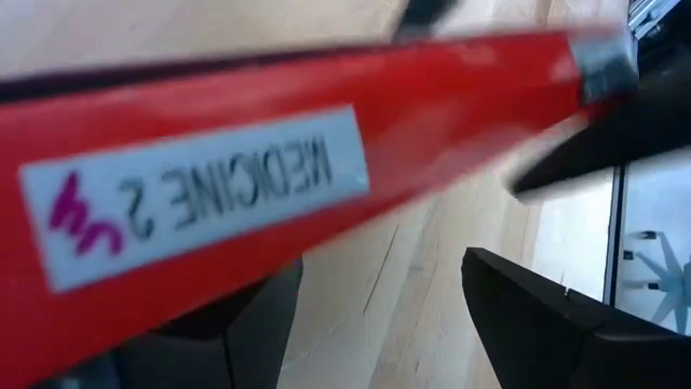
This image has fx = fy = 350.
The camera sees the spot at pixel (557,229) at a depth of 0.20 meters.
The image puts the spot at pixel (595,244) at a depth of 0.22 meters.
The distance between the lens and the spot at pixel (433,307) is 0.14 meters.
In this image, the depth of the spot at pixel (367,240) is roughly 0.13 meters.
